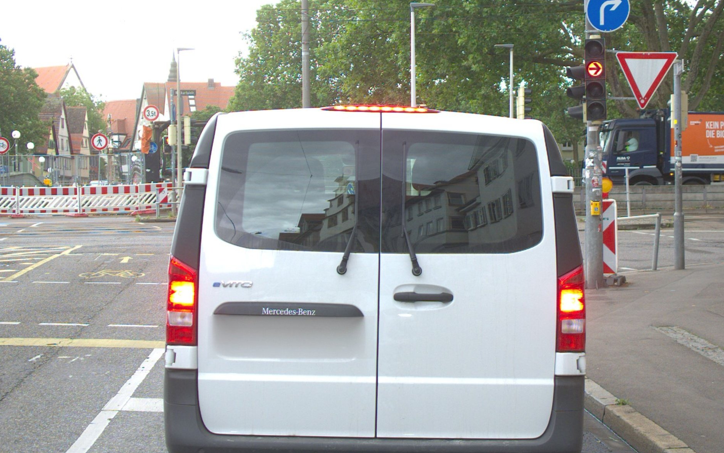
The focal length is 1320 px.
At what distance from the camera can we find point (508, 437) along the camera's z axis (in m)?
5.51

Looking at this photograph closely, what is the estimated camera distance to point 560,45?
1917 inches

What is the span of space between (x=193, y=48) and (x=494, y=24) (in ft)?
31.8

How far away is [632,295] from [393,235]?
38.9 feet

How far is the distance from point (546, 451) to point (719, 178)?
41.1 m

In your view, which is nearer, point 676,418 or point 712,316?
point 676,418

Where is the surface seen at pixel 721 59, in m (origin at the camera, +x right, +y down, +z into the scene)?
(13.91, -6.43, 51.05)

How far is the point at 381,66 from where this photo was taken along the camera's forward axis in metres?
48.0

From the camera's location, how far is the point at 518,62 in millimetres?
48953

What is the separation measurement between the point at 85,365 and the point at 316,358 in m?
5.83

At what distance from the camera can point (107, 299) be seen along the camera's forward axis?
16062 millimetres

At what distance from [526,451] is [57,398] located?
15.5 ft

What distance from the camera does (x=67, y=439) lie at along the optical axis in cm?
798

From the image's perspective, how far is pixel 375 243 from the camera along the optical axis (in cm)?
544

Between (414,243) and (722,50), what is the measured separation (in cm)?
4689

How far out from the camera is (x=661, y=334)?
12906 millimetres

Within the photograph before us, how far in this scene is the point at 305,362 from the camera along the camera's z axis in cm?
544

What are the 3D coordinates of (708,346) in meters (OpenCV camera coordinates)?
(3.19, 1.10, 12.16)

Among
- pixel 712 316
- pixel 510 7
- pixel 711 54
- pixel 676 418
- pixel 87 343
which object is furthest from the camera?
pixel 711 54

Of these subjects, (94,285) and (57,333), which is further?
(94,285)

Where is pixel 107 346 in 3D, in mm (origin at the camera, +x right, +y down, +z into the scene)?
(-2312, 1078, 11970)

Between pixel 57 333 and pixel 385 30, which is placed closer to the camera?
pixel 57 333

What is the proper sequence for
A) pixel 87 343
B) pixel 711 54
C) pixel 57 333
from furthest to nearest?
1. pixel 711 54
2. pixel 57 333
3. pixel 87 343
